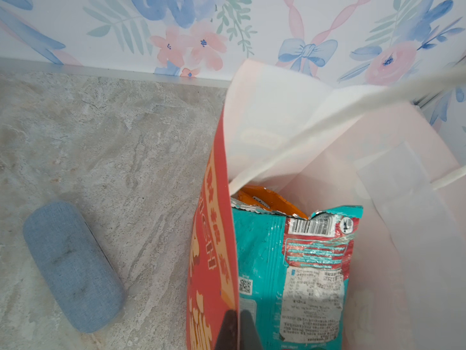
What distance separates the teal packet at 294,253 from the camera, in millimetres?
162 mm
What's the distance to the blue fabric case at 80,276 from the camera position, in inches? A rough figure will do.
10 in
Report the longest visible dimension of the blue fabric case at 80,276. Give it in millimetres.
157 mm
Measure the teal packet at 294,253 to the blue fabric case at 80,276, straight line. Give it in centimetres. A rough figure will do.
25 cm
